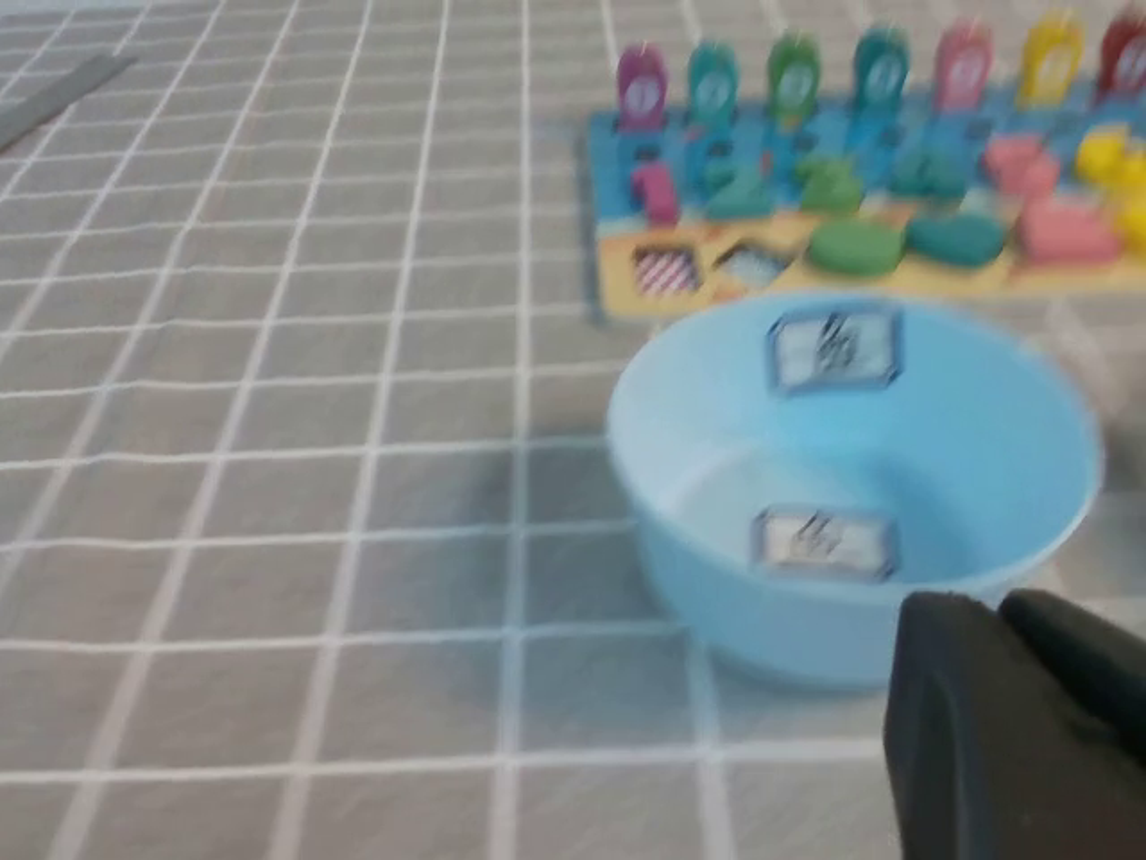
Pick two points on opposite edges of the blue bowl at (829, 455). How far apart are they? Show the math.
True size ≈ 12.1 cm
Opposite edges: (660, 592), (1005, 337)
Apparent size = √((1005 - 660)² + (592 - 337)²) = 429 px
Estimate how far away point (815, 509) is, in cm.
33.0
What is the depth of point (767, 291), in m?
0.415
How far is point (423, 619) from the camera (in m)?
0.307
